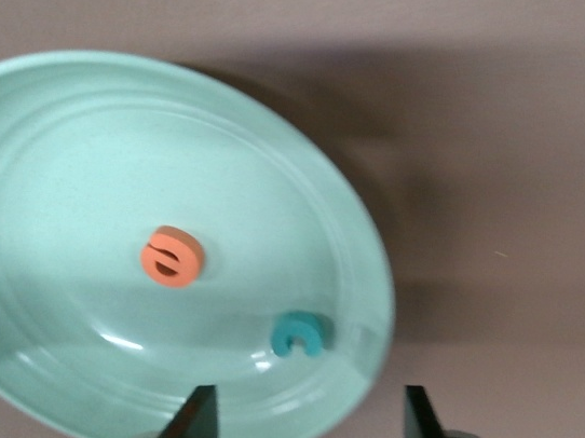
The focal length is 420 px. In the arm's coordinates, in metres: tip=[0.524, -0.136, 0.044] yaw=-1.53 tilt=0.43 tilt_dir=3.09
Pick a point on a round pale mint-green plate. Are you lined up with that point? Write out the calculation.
Round pale mint-green plate: pixel (113, 147)
Going straight down, the gripper lands at: (317, 341)
Offset right in the picture ~ -0.076 m
Offset up in the picture ~ 0.089 m
Picture right, in the arm's axes = (cos(yaw), sin(yaw)) = (cos(-1.53), sin(-1.53)) = (0.041, -0.999)
Picture up, in the arm's axes = (-sin(yaw), cos(yaw)) = (0.999, 0.041)
Move = offset right * picture right + offset up * picture up = -0.076 * (0.041, -0.999) + 0.089 * (0.999, 0.041) = (0.086, 0.080) m
New position = tip + move = (0.524, -0.136) + (0.086, 0.080) = (0.610, -0.056) m
Distance to move = sqrt(0.086**2 + 0.080**2) = 0.117 m
Lined up (within 0.02 m)? 0.117 >= 0.02, so no
